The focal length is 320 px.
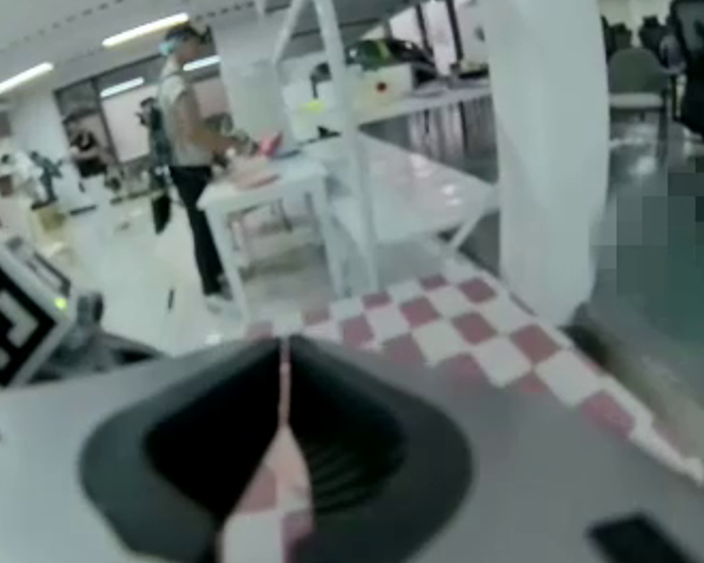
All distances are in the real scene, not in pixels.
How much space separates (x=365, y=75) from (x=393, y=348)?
721 mm

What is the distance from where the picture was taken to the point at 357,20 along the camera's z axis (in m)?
1.263

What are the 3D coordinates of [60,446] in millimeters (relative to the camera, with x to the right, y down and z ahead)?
(-58, 41, 52)

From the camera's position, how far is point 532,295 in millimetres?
1018

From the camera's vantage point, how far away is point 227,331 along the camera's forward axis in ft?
5.638

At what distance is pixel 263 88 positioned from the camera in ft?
14.203

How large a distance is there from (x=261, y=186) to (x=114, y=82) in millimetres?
4141

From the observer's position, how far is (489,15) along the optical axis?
2.108 feet

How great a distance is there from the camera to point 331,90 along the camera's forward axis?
94.0 cm

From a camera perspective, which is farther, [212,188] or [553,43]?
[212,188]

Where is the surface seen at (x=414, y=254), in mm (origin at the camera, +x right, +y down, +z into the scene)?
(333, -134, 1728)

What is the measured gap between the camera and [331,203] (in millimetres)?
1405

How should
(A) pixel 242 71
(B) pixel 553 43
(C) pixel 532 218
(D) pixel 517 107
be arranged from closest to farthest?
(B) pixel 553 43 < (D) pixel 517 107 < (C) pixel 532 218 < (A) pixel 242 71

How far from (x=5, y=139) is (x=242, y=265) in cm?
493.3

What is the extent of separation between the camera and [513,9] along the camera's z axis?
1.894 feet

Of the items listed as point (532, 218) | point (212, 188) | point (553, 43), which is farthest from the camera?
point (212, 188)

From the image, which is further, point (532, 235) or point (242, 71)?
point (242, 71)

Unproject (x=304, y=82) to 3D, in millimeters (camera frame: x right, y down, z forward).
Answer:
(-705, -3239, 4508)

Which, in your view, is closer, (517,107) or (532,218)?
(517,107)

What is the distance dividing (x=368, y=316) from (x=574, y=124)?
0.716 metres

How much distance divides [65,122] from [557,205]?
5.632 m

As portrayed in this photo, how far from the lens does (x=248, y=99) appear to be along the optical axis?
14.269ft

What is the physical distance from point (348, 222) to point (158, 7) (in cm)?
380.6
